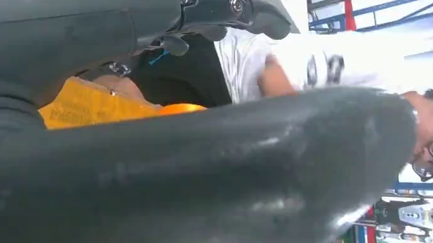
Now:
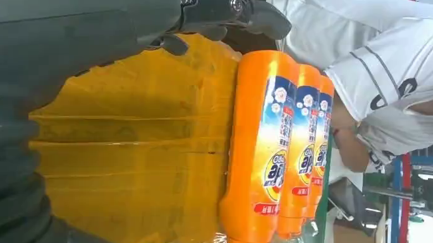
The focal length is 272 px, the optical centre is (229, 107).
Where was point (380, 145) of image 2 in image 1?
hidden
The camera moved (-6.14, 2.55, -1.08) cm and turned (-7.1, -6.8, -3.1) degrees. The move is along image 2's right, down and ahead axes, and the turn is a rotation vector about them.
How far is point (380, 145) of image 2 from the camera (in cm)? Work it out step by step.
Same point in image 1: hidden, so can't triangulate
Estimated depth ~ 85.8 cm
